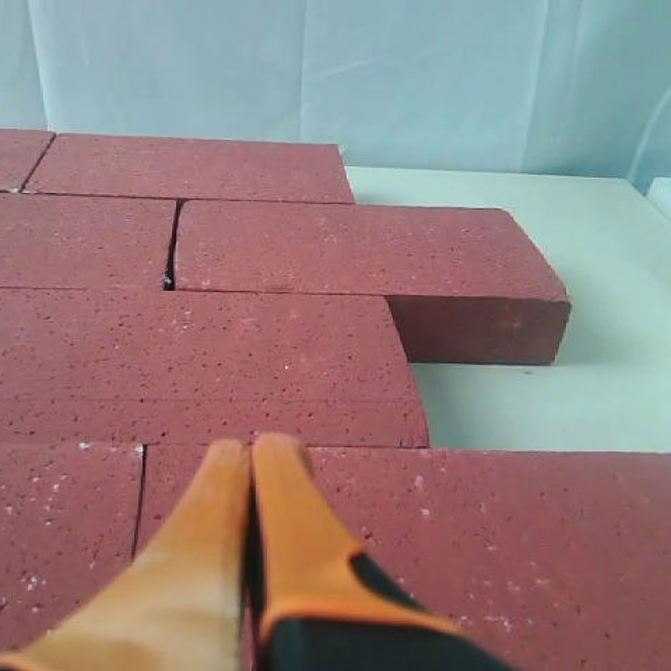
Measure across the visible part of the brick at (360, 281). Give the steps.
Physical span ≈ 23.0 cm
Edge pixels: (175, 276), (563, 288)
Span in the image = √((563 - 175)² + (288 - 276)²) = 388 px
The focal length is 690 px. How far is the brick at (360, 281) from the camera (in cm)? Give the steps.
Distance = focal length × physical span / span in the image = 690 × 23.0 / 388 = 40.9 cm
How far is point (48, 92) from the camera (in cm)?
67.3
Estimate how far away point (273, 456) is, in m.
0.108
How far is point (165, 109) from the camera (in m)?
0.677
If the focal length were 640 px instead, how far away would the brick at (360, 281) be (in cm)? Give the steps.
Distance = focal length × physical span / span in the image = 640 × 23.0 / 388 = 37.9 cm
